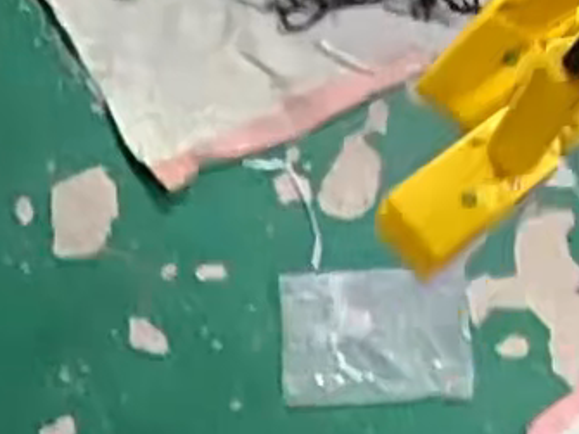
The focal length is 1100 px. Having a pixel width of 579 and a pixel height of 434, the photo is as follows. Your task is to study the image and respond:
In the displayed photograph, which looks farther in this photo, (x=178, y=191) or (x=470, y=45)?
(x=178, y=191)

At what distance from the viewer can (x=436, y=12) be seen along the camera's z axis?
1475mm

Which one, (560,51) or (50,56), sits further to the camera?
(50,56)

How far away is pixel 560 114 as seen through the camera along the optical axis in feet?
2.09

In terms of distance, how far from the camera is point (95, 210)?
4.587 feet

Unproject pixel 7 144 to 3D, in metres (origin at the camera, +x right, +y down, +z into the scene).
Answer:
(-0.370, -0.095, 1.454)

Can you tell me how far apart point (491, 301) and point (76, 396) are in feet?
1.67

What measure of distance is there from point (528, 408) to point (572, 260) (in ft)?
0.64

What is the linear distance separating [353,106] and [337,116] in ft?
0.09

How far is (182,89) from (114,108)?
0.09 m

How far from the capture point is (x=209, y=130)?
4.695ft

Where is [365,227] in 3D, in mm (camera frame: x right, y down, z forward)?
(96, 13, 1382)

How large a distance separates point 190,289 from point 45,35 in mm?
431

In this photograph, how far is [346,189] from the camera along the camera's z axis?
1400 mm

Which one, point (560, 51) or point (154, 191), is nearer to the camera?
point (560, 51)

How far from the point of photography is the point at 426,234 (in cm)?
64.5

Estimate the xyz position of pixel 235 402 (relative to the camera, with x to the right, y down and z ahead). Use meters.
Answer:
(-0.064, 0.220, 1.298)

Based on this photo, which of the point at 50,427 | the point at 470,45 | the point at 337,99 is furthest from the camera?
the point at 337,99

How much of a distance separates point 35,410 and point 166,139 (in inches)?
15.30

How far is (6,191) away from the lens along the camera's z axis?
141.8cm

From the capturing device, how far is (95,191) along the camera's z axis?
140.7cm

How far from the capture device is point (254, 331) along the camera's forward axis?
1335mm

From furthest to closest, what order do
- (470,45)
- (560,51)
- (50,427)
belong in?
(50,427), (470,45), (560,51)
